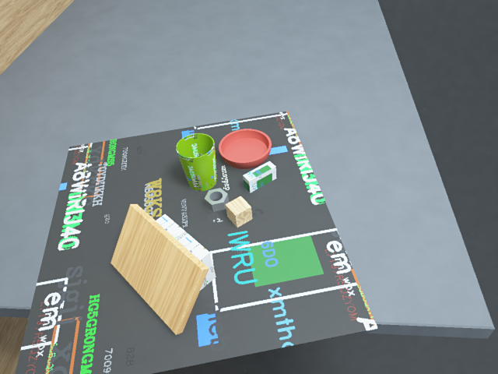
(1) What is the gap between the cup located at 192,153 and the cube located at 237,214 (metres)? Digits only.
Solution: 0.067
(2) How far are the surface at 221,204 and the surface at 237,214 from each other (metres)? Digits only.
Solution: 0.046
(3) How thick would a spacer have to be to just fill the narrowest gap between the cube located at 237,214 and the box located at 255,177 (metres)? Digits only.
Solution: 0.034
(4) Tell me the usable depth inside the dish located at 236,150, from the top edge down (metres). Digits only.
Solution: 0.015
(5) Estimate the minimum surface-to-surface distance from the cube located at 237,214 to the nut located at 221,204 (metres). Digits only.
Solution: 0.015
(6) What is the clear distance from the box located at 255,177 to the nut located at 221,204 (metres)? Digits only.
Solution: 0.037
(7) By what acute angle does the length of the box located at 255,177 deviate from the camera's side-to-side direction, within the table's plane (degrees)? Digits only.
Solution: 35
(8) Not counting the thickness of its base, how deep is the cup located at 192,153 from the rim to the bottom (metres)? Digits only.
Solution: 0.072
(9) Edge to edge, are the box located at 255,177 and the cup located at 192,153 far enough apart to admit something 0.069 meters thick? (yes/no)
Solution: No.
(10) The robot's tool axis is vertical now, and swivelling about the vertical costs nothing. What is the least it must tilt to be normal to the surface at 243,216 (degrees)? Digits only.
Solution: 89
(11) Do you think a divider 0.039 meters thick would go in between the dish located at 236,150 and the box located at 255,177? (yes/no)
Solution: No.
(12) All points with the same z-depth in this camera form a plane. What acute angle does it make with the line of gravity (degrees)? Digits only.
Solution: 45
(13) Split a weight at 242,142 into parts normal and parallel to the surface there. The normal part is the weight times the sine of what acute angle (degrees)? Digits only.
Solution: 89
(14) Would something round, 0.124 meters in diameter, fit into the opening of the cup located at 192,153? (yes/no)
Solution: No.
